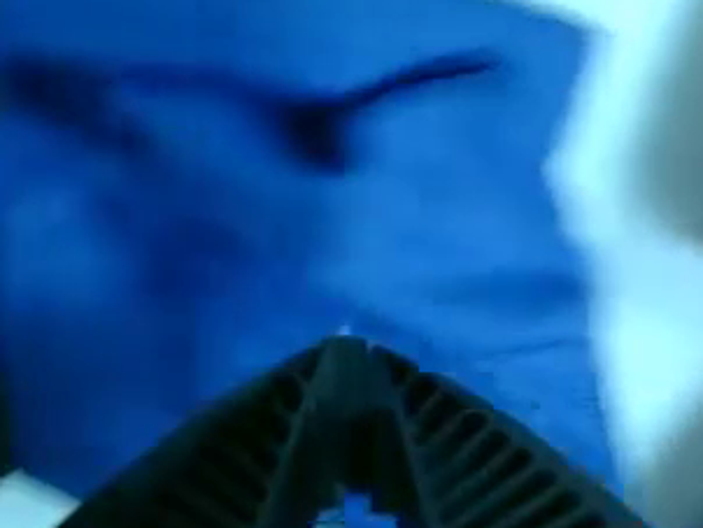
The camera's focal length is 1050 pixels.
Distance, the spot at x=371, y=291 to the blue shirt at pixel x=259, y=180 (cm)? Answer in a sentence. They're about 2.1 cm apart.
Camera-to-blue shirt at pixel x=259, y=180 range (cm)? Answer in a sentence. The depth is 13.7 cm.
depth of the spot at x=187, y=138
Use cm. Tell me briefly. Around 13.8 cm.
how far away is the spot at x=627, y=298 from the camera in this shot
Use cm. Tell me briefly. Looks like 16.9 cm.
Can you see whether the spot at x=171, y=33 or the spot at x=604, y=377 is farther from the camera? Answer in a sentence. The spot at x=604, y=377 is further away.
